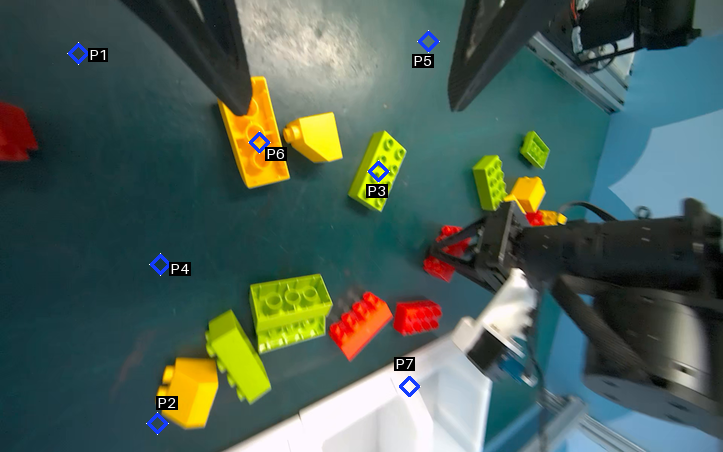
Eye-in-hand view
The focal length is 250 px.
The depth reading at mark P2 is 0.203 metres.
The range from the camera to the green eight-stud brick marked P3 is 0.244 metres.
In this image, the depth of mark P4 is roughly 0.183 metres.
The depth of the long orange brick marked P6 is 0.181 metres.
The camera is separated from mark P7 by 0.293 metres.
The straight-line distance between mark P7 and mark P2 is 0.238 metres.
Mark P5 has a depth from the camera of 0.266 metres.
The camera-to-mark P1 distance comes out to 0.143 metres.
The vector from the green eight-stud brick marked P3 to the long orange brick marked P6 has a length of 0.109 metres.
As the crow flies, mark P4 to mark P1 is 0.123 metres.
